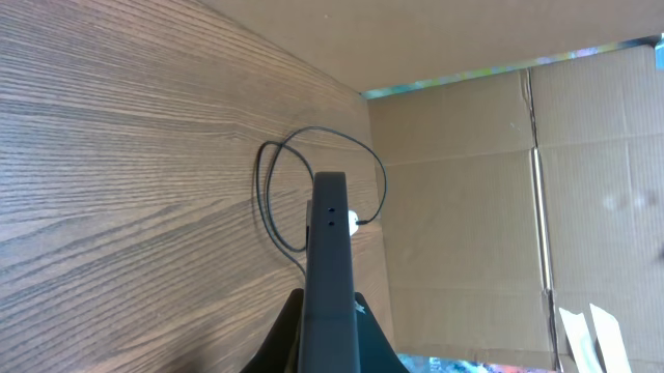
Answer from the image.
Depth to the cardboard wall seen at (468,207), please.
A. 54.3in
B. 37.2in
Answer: B
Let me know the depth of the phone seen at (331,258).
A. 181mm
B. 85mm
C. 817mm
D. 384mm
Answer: B
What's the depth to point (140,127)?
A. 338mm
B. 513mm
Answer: A
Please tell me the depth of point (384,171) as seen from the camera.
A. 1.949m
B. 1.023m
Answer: B
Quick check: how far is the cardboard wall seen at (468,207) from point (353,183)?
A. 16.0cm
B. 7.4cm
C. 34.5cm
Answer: C
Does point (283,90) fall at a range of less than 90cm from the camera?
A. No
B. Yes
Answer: B
